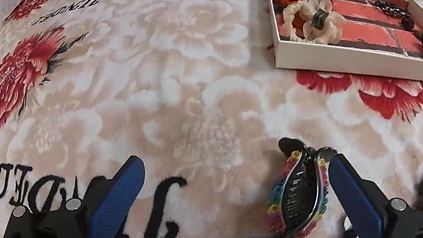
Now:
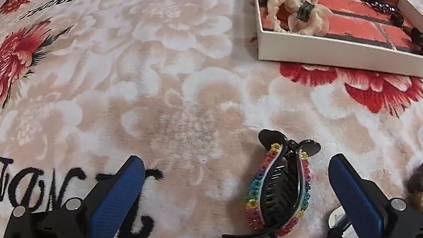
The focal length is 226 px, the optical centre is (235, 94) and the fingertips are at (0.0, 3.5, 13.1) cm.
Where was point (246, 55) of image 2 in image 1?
[264, 63]
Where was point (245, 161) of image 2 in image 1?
[266, 168]
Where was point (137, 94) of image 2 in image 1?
[158, 103]
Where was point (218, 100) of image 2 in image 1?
[238, 109]
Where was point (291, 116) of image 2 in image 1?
[308, 123]
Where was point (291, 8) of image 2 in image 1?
[306, 16]
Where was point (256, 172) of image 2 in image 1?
[277, 178]
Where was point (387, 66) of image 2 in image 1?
[398, 72]
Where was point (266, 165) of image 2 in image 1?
[287, 171]
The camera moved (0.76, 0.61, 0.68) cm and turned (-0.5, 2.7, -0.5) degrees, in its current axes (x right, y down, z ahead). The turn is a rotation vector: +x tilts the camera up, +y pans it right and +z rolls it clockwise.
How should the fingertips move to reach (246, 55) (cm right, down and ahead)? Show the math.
Same point in image 1: (264, 63)
Lens distortion: small
Corrected for the turn = (264, 63) rotated by (0.5, -2.7, 0.5) degrees = (254, 61)
Disparity in x = 254 - 246 = 8 px, too small to triangulate
Estimated depth ≈ 23.8 cm
Right of the camera = (x - centre x) × depth / focal length = (246 - 235) × 23.8 / 226 = 1.2 cm
Down from the camera = (y - centre y) × depth / focal length = (55 - 94) × 23.8 / 226 = -4.1 cm
Offset = (right, down, depth) - fingertips = (1.2, -4.1, 23.8) - (0.0, 3.5, 13.1) = (1.2, -7.6, 10.7) cm
If I closed now, would that point be between the fingertips? no
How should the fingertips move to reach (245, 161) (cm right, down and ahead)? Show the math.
Same point in image 1: (266, 168)
Lens distortion: small
Corrected for the turn = (266, 168) rotated by (0.5, -2.7, 0.5) degrees = (255, 166)
Disparity in x = 255 - 245 = 10 px
Pixels from centre = 255 - 235 = 20 px
Depth = (focal length × move right - pixels from centre × move ahead) / disparity = (226 × 0.76 - 20 × 0.68) / 10 = (171.76 - 13.6) / 10 = 158.16 / 10 = 15.8 cm
Right of the camera ≈ 0.8 cm
Down from the camera ≈ 4.8 cm
Offset = (right, down, depth) - fingertips = (0.8, 4.8, 15.8) - (0.0, 3.5, 13.1) = (0.8, 1.3, 2.7) cm
If I closed now, would that point be between the fingertips? no
